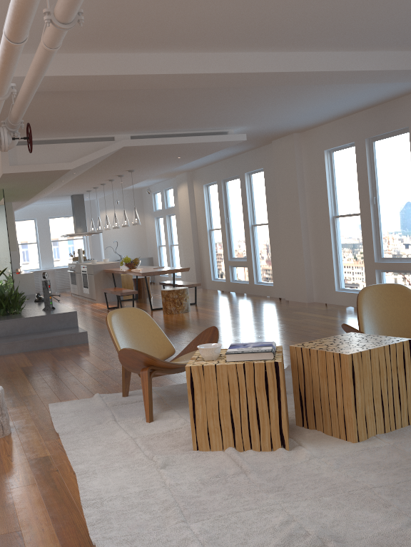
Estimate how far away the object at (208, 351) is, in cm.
382.0
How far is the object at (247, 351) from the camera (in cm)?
380.9
